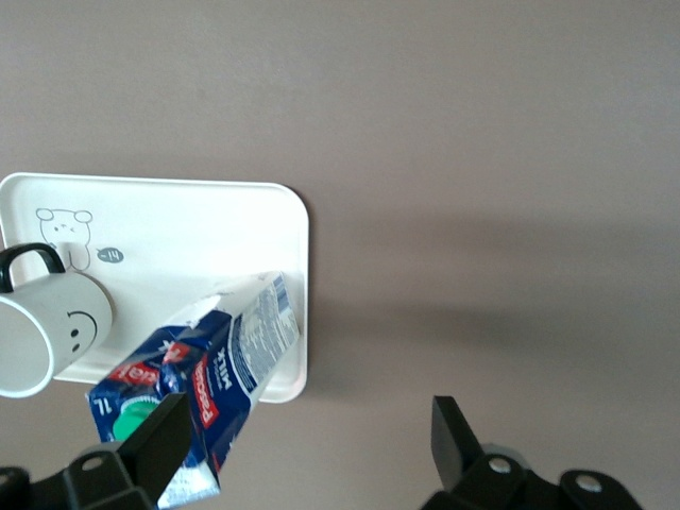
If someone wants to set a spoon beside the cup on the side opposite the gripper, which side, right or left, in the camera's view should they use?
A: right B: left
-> B
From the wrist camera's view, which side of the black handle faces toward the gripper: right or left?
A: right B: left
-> A
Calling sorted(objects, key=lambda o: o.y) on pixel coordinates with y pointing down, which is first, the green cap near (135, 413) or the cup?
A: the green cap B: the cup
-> B
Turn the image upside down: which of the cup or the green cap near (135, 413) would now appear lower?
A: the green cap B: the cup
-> B
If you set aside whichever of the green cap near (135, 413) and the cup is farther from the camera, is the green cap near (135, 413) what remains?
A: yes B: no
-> A
